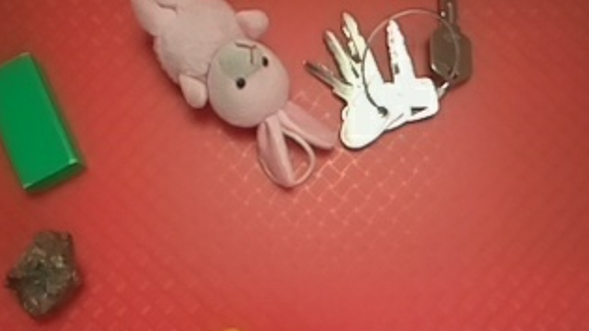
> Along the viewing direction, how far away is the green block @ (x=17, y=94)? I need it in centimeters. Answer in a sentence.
The green block @ (x=17, y=94) appears at a camera distance of 28.7 centimeters.
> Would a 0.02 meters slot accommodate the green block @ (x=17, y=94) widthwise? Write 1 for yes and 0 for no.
0
